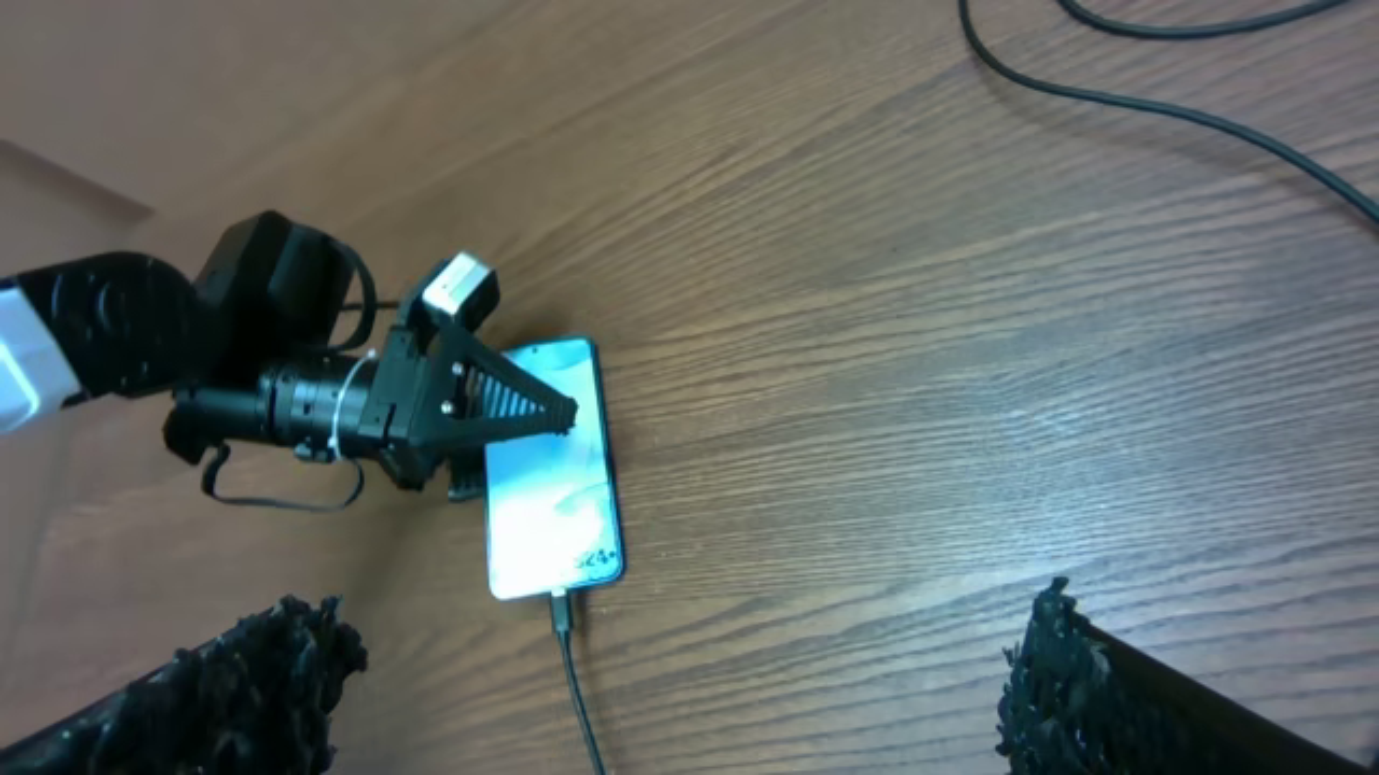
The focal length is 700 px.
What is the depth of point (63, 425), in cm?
80.6
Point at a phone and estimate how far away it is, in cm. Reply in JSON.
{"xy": [552, 496], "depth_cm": 41.5}
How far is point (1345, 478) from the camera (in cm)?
26.7
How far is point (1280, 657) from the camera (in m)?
0.260
